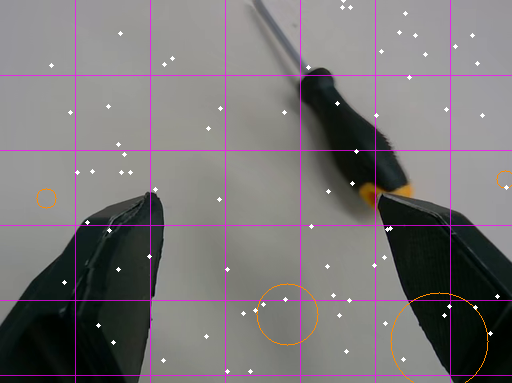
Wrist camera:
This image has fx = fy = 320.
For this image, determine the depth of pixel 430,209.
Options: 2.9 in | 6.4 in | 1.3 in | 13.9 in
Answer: 2.9 in
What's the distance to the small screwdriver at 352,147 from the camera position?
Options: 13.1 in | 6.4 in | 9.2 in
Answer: 6.4 in
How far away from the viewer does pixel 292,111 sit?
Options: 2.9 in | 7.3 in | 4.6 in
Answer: 7.3 in
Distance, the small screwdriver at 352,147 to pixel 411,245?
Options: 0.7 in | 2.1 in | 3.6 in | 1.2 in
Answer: 3.6 in
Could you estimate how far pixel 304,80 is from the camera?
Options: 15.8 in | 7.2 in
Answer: 7.2 in
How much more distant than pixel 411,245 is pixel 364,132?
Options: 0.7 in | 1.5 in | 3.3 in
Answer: 3.3 in
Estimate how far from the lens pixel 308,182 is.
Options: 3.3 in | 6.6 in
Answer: 6.6 in
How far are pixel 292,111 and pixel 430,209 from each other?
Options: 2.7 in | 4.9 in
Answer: 4.9 in
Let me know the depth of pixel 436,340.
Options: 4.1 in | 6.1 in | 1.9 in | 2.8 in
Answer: 2.8 in
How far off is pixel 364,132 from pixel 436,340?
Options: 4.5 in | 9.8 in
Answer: 4.5 in
